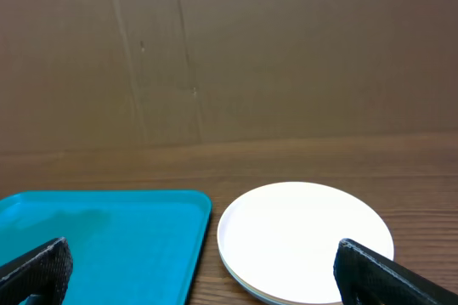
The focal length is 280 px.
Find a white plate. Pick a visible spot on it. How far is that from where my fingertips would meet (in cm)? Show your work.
Where the fingertips would meet: at (200, 253), depth ≈ 9.5 cm
White plate: at (285, 223), depth ≈ 35.2 cm
Forward = object depth − fingertip depth = 35.2 − 9.5 = 25.7 cm
Right of the fingertips ≈ 10.8 cm
Down from the fingertips ≈ 5.7 cm
Total distance = √(forward² + right² + down²) = √(25.7² + 10.8² + 5.7²) = 28.5 cm
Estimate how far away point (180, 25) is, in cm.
55.6
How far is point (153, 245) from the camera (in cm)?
36.1
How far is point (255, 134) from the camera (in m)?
0.618
